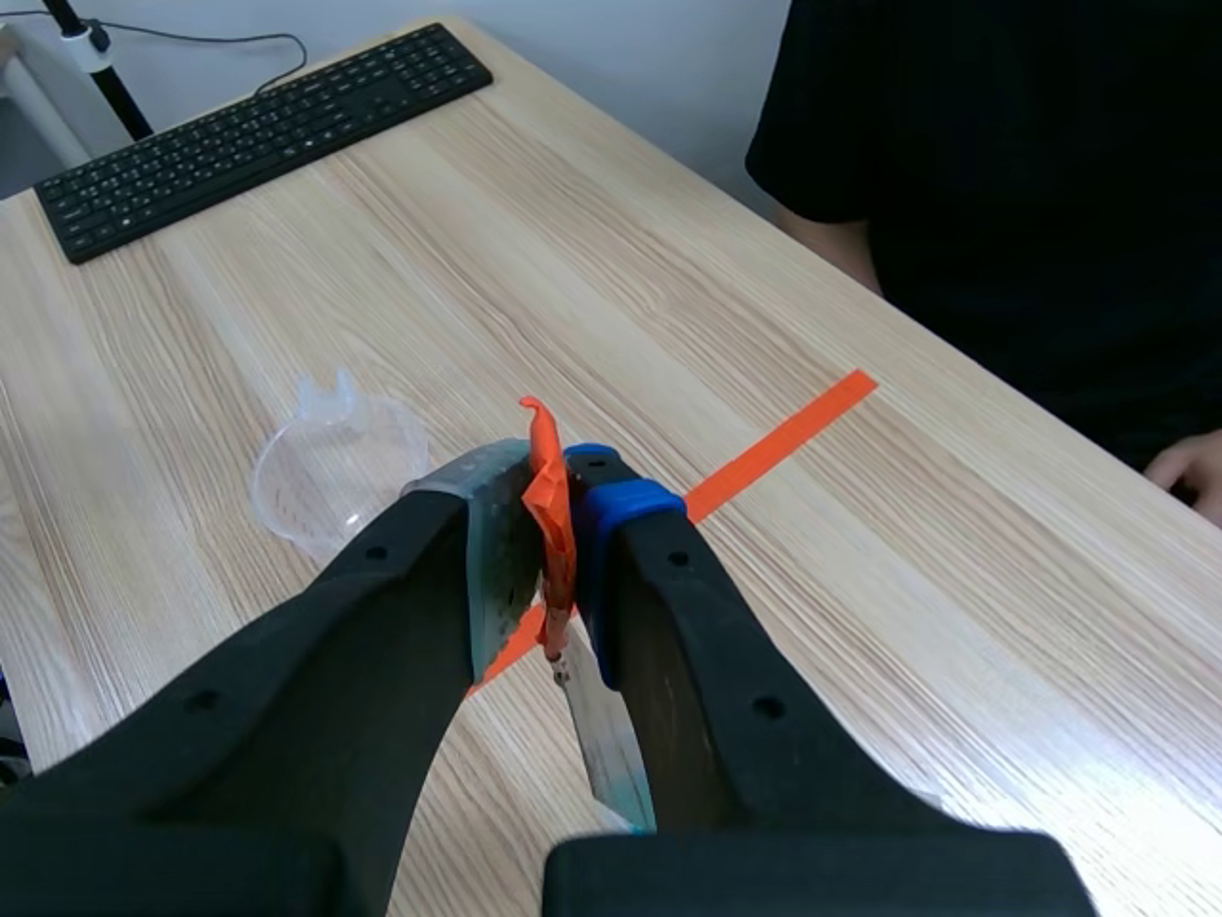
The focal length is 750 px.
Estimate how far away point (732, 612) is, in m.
0.080
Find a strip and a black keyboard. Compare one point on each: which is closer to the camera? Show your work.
Strip: pixel (739, 472), depth: about 47.8 cm
Black keyboard: pixel (117, 199), depth: about 66.2 cm
Compare the depths: 47.8 < 66.2
Closer: strip
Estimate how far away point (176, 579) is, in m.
0.461
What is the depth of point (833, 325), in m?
0.542
